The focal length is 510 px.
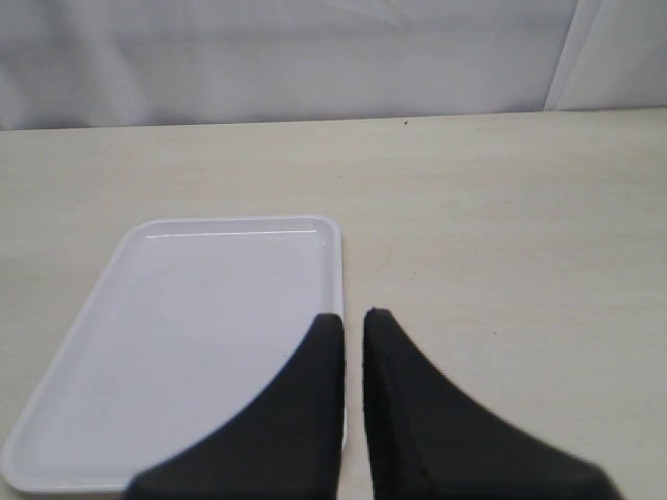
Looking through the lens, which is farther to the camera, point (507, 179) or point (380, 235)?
point (507, 179)

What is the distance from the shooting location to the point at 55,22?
0.621 metres

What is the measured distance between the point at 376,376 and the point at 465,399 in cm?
1.9

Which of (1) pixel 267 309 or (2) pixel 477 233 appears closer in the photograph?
(1) pixel 267 309

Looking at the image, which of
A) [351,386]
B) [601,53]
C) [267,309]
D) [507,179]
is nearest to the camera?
[351,386]

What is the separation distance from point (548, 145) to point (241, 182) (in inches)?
14.41

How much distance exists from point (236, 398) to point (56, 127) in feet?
1.799

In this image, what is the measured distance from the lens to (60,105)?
27.17 inches

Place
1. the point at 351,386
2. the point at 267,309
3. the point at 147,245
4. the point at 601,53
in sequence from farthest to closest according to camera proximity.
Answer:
the point at 601,53 > the point at 147,245 > the point at 267,309 > the point at 351,386

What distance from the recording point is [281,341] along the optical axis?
0.373m

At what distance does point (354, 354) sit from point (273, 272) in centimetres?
11.2

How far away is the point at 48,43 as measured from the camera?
637 mm

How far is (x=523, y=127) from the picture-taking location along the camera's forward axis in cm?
66.2

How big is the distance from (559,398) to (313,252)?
0.223 metres

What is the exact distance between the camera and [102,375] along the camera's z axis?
0.351 metres

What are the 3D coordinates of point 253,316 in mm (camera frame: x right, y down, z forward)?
(-60, 66, 393)

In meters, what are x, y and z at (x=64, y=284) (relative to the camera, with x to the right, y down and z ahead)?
(-0.221, 0.046, 0.426)

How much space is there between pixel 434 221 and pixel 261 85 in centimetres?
32.0

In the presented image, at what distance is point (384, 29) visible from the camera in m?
0.628

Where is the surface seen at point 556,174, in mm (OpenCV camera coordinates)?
(242, -60, 561)

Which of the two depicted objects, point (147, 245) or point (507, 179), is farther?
point (507, 179)

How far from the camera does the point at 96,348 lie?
37.1cm

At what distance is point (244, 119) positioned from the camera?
2.307 feet
